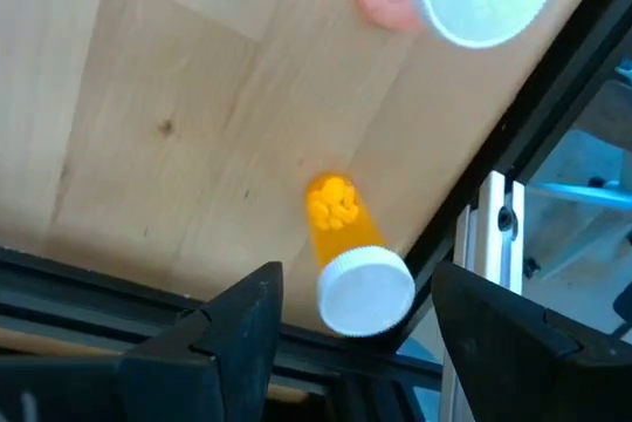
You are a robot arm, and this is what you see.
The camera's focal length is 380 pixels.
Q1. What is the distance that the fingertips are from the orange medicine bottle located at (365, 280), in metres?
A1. 0.011

